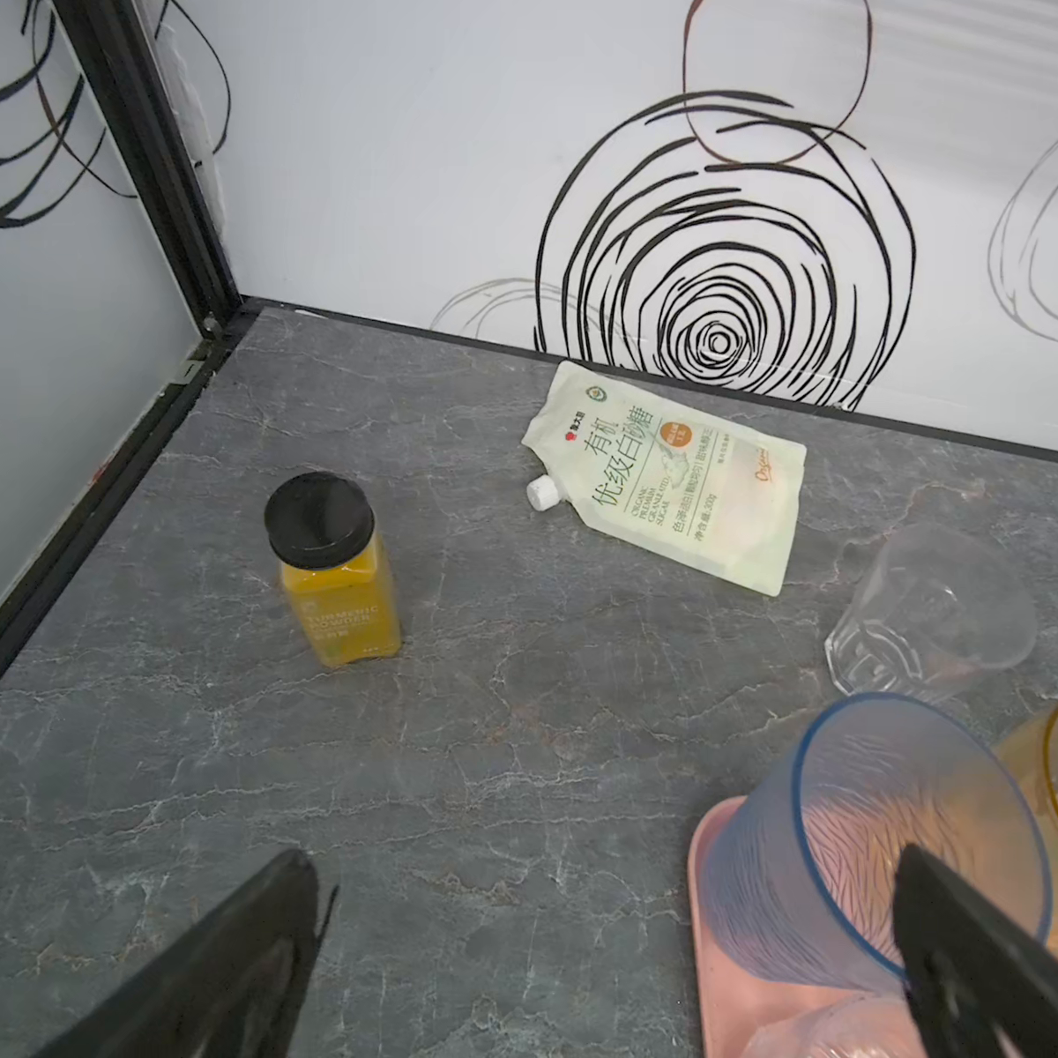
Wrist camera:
(1) To stop the turmeric bottle at <322, 526> from being pushed sideways into the white spouted pouch at <674, 479>, which side of the turmeric bottle at <322, 526> should a stopper go on, right or left, as the camera sees it?
Options: left | right
Solution: right
(2) Which border of the frame, left or right, lies nearest the turmeric bottle at <322, 526>?
Options: right | left
Solution: left
(3) Suppose the length of the turmeric bottle at <322, 526> minus the length of the white spouted pouch at <674, 479> came out below zero. Must something have gone wrong?
Options: yes | no
Solution: no
(4) If a gripper is opened to exactly fit the white spouted pouch at <674, 479> and then used on the turmeric bottle at <322, 526>, would the opening be too wide or too narrow?
Options: too narrow | too wide
Solution: too wide
